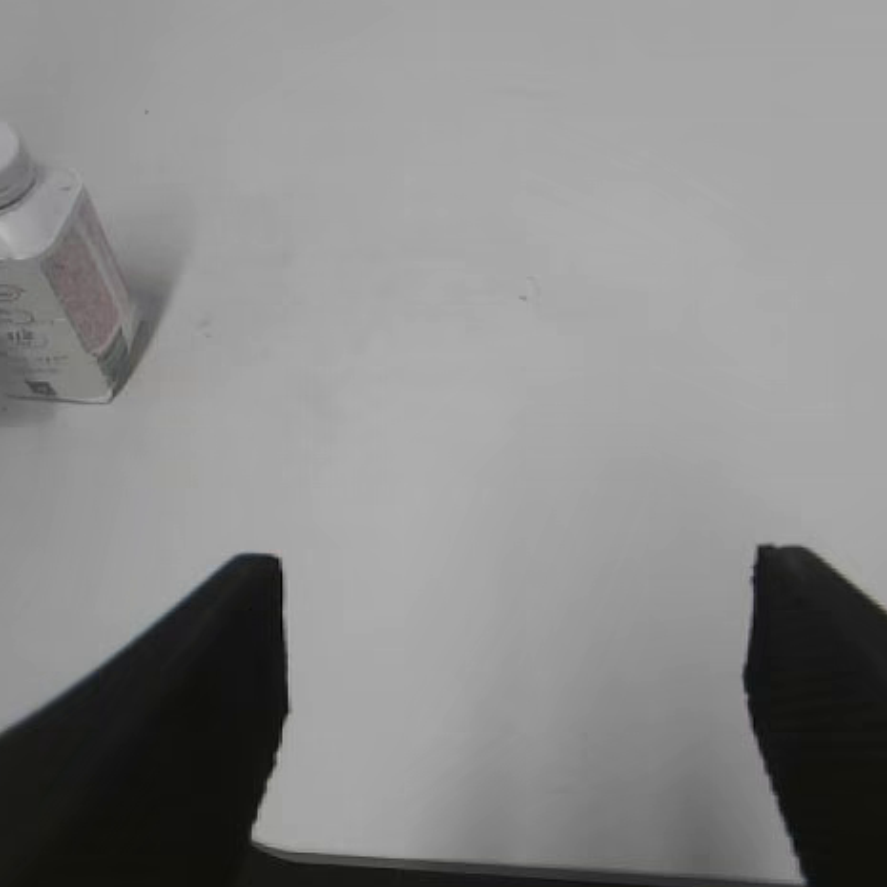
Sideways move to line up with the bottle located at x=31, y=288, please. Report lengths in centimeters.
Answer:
Left by 19.0cm.
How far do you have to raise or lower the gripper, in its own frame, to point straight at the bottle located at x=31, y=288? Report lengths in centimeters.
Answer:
Down by 3.3cm.
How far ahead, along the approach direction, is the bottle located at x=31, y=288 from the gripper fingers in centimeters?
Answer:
26.9cm.
